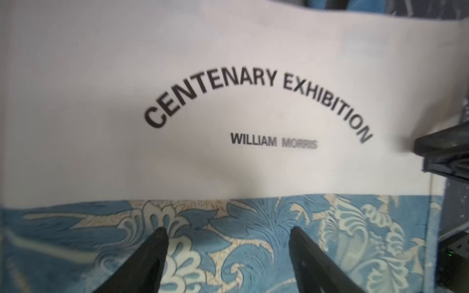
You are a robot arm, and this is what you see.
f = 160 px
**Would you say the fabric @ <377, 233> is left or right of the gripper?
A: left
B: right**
B

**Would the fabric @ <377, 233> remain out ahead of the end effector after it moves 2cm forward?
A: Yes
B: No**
A

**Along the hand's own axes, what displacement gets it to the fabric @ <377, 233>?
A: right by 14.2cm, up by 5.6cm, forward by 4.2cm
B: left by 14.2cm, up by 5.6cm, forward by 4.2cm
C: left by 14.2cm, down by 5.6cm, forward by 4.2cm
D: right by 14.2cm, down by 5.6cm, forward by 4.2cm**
D

